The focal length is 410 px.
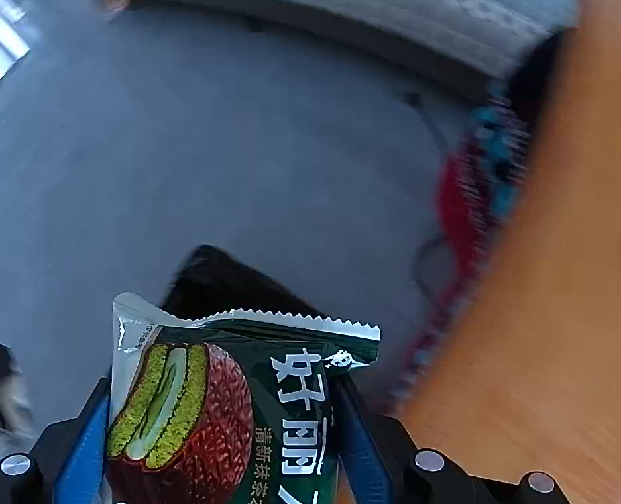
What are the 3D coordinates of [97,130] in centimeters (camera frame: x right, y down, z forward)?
(-69.4, -42.7, 118.3)

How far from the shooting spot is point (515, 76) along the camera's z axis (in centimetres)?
45.9

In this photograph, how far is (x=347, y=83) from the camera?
109.6 centimetres

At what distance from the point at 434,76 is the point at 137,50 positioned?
3.559 ft

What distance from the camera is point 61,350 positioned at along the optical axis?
91.4 cm

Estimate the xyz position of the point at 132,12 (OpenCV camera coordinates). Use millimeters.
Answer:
(-700, -1058, 1407)

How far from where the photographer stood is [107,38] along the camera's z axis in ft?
4.52

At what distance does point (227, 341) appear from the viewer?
10.3 centimetres

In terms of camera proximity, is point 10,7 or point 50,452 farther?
point 10,7

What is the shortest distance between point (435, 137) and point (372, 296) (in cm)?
45.7

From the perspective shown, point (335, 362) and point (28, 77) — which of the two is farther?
point (28, 77)

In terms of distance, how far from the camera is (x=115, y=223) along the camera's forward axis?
40.74 inches

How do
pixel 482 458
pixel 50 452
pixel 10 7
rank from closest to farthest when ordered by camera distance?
1. pixel 50 452
2. pixel 482 458
3. pixel 10 7

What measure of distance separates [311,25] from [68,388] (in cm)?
115.4

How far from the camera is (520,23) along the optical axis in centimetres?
58.5

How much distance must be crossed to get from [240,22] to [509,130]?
1119 millimetres

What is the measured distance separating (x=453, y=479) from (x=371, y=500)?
0.02 meters

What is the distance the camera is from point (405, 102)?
1.05 metres

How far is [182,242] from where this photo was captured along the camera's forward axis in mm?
986

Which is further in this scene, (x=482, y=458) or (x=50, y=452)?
(x=482, y=458)

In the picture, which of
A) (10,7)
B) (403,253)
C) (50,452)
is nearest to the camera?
(50,452)

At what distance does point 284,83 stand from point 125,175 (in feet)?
1.79

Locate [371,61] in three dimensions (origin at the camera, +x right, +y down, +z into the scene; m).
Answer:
(0.204, -0.565, 1.112)
